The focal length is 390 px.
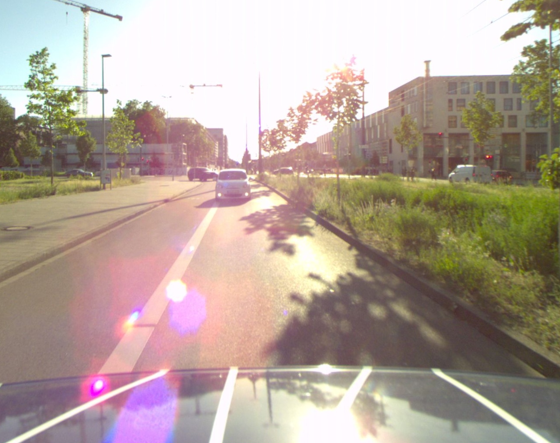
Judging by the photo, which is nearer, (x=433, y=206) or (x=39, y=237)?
(x=39, y=237)

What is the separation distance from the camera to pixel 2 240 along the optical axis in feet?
26.8

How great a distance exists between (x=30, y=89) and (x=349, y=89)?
55.6ft

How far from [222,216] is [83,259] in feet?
21.1

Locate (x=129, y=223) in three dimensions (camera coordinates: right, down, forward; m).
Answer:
(-4.77, 0.07, 11.99)

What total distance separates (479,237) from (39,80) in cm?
2176

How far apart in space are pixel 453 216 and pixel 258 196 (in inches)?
534

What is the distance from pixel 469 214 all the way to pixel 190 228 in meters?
6.78

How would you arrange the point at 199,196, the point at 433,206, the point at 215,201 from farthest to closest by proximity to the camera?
the point at 199,196 → the point at 215,201 → the point at 433,206

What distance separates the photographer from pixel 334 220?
10481 mm

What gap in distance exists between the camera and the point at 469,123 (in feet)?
80.6

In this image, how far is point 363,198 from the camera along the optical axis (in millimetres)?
12227

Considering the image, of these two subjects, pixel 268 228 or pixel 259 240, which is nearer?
pixel 259 240

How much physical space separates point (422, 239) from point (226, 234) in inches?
180

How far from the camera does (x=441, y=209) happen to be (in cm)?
943

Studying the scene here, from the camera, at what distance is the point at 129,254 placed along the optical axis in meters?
7.71

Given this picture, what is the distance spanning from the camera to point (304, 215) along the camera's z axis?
13.0m

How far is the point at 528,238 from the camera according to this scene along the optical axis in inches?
217

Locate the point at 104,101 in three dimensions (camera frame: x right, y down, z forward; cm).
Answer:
(-1134, -765, 2344)

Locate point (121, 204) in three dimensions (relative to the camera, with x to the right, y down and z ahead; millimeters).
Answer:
(-6873, -732, 16240)

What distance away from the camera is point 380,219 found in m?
9.60

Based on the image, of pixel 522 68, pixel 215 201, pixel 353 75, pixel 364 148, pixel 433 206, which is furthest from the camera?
pixel 364 148

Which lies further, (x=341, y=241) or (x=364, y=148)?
(x=364, y=148)
